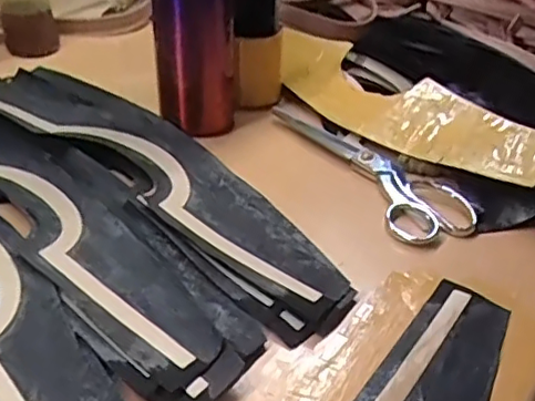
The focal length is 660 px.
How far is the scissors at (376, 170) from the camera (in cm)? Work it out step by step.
Edge pixels: (276, 119), (478, 215)
Real span across the line of sight ≈ 20.5 cm
Span in pixels = √((478 − 276)² + (215 − 119)²) = 224 px
Distance from the camera = focal length × real span ÷ span in pixels = 660 × 20.5 ÷ 224 = 60.4 cm
